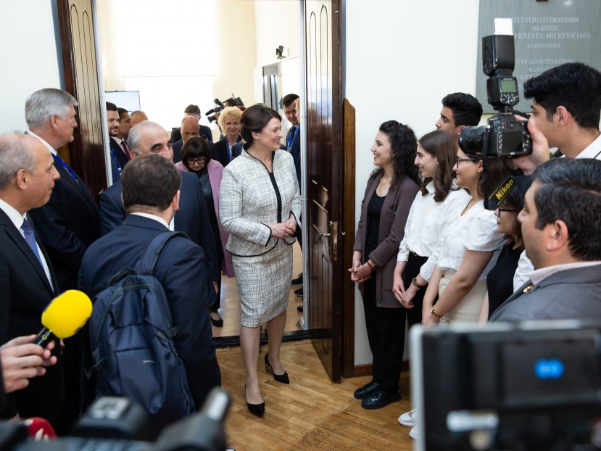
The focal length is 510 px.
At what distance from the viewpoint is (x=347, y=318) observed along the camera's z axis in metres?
3.36

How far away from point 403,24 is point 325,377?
2322 mm

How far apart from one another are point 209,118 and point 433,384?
8.19 metres

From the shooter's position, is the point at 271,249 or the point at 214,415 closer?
the point at 214,415

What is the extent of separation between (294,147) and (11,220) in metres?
3.23

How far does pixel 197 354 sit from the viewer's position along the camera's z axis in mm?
1694

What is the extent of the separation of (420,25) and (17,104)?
2.42 meters

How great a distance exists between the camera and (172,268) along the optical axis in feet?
5.39

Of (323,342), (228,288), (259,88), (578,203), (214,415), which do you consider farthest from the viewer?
(259,88)

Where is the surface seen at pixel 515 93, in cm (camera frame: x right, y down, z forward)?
(81, -50, 192)

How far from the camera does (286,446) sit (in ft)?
8.87

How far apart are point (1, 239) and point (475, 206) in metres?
1.86

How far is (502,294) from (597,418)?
1373 mm

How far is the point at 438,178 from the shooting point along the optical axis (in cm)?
266

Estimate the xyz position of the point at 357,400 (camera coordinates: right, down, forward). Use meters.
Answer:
(0.35, 1.07, 3.14)

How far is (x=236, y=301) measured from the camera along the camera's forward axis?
190 inches

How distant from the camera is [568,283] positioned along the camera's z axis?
1.23m

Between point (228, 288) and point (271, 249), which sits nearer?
point (271, 249)

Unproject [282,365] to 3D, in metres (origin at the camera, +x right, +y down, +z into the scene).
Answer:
(-0.13, 0.97, 3.56)

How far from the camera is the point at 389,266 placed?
2.95m

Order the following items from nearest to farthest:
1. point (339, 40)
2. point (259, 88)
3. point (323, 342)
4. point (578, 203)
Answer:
point (578, 203) → point (339, 40) → point (323, 342) → point (259, 88)

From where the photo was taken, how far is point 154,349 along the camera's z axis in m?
1.58

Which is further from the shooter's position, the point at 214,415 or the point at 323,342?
the point at 323,342
